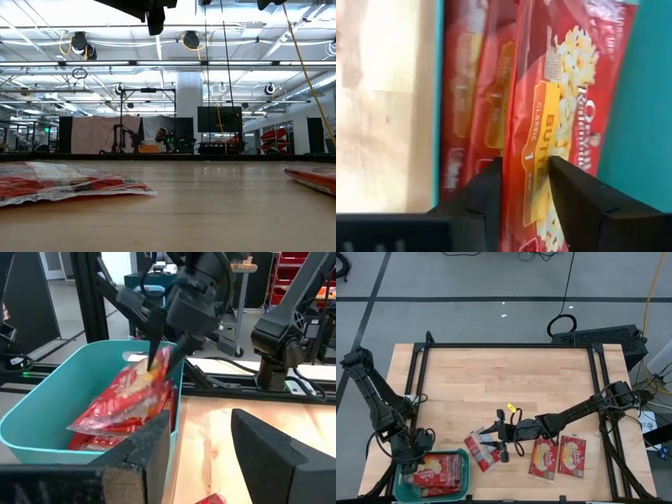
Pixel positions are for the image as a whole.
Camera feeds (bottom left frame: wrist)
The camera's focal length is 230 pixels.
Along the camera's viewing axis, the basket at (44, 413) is 0.30 meters out.
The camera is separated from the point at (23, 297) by 2.54 meters.
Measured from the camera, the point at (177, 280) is 0.29 meters away.
